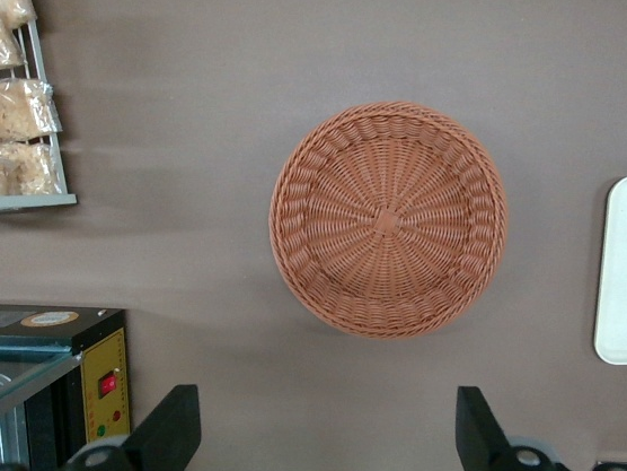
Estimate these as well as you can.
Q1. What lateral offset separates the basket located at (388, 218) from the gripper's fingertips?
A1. right: 5 centimeters

